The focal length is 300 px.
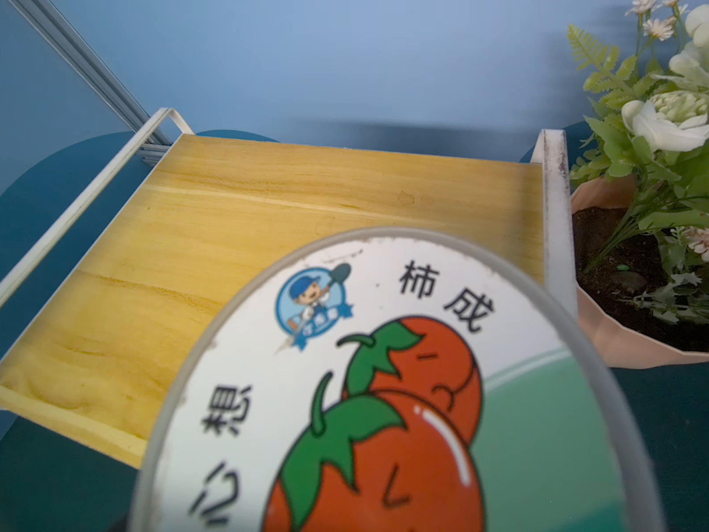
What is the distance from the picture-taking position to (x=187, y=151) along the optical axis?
256 mm

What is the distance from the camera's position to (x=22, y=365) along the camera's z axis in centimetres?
18.7

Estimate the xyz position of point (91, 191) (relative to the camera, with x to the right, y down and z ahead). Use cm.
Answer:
(-17.4, -4.7, 21.1)

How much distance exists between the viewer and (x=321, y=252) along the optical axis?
8.4cm

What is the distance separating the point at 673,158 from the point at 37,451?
0.89 meters

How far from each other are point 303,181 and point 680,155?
29.6 centimetres

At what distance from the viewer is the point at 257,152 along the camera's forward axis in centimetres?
24.5

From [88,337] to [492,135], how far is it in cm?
49.0

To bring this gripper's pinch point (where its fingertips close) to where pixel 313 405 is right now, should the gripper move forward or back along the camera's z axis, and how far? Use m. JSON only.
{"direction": "back", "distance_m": 0.036}

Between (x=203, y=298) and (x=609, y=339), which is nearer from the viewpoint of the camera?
(x=203, y=298)

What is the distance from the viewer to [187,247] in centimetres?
21.0

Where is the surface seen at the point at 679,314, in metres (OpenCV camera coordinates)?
(0.324, 0.045, 0.273)

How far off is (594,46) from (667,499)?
478 mm

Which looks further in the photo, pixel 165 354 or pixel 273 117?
pixel 273 117

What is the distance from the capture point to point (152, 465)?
6.8cm

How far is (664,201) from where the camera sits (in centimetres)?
24.7

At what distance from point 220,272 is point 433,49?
35.6cm

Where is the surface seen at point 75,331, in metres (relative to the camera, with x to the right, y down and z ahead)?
(-0.165, 0.036, 0.193)

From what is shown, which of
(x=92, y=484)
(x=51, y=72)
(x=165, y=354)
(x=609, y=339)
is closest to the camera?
(x=165, y=354)

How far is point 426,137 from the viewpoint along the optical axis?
1.545 feet

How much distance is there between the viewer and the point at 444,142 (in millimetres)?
468

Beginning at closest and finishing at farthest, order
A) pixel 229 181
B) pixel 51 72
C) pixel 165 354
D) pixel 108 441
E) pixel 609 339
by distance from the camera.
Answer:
pixel 108 441, pixel 165 354, pixel 229 181, pixel 609 339, pixel 51 72

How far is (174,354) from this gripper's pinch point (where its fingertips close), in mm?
133

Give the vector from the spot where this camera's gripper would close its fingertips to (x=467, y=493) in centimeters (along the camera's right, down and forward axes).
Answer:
(1.0, -1.2, -4.8)

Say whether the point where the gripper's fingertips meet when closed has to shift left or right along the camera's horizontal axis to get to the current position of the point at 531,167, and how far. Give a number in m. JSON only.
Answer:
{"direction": "right", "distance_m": 0.099}

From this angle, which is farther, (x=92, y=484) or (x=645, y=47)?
(x=92, y=484)

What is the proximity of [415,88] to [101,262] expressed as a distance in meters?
0.40
